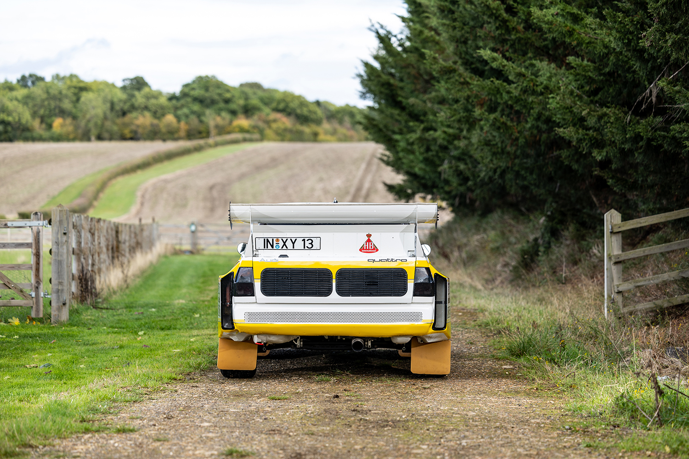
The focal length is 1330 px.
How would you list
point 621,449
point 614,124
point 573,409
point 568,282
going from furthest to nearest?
point 568,282, point 614,124, point 573,409, point 621,449

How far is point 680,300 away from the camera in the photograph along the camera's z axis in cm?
1761

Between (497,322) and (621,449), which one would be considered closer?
(621,449)

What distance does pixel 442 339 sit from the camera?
15.1 m

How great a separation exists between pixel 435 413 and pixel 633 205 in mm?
13754

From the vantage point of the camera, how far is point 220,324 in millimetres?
15023

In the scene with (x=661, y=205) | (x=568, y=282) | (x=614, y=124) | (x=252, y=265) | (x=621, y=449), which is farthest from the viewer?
(x=568, y=282)

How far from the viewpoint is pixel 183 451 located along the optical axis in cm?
961

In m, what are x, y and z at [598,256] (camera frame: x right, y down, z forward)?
(5.05, 0.54, 26.44)

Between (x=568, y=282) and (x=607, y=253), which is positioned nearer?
(x=607, y=253)

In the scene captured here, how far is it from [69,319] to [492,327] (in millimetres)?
7642

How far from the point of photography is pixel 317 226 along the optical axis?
612 inches

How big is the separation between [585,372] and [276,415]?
13.4ft

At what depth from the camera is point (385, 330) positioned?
1454 cm

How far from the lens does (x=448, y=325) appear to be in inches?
607

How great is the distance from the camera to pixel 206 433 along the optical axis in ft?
34.7

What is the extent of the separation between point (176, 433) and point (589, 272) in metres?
17.1

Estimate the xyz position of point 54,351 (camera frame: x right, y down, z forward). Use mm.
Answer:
(-3976, 1672, 18250)

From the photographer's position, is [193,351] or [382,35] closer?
[193,351]

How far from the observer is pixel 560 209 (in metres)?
30.0

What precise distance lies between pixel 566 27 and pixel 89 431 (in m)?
10.4

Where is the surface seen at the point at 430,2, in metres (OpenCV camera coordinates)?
(2.17, -5.75, 33.69)

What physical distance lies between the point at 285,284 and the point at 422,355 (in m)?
1.95
